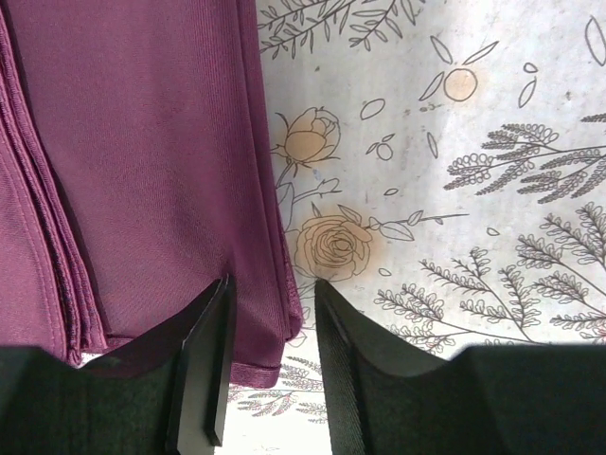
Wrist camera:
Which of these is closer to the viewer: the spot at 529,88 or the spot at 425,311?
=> The spot at 529,88, I think.
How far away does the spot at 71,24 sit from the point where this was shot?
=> I'd say 12.2 cm.
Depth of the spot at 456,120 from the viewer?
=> Looks like 12.6 cm.
